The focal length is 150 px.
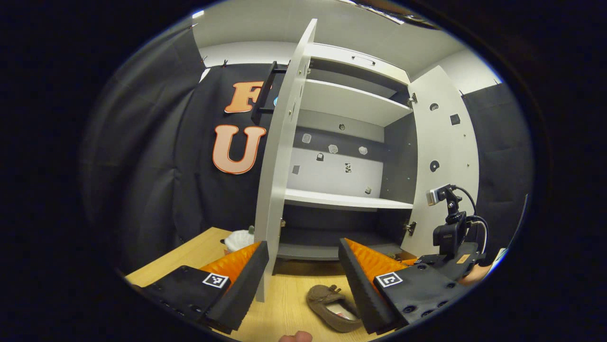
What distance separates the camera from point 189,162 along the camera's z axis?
888 millimetres

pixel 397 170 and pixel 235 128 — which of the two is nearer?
pixel 397 170

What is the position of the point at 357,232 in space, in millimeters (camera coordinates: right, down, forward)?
(277, 338, 677)

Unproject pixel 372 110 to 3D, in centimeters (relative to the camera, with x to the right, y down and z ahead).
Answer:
(38.3, -38.4, 69.5)

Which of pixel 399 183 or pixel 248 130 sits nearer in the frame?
pixel 399 183

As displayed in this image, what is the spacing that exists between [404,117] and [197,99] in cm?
147.2

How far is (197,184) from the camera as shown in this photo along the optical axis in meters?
0.942

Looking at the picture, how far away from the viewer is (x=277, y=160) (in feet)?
0.634

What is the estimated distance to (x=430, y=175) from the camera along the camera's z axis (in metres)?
0.426

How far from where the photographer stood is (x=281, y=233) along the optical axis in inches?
23.14

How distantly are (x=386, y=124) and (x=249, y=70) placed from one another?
1.236 metres

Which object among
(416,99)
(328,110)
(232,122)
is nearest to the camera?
(416,99)

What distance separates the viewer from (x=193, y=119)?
2.884ft

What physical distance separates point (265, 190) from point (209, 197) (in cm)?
101.0

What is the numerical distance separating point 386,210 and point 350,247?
69.9cm

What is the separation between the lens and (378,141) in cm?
85.0

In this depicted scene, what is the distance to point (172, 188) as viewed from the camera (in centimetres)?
75.4

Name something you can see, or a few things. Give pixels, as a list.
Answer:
- wooden floor [289, 304]
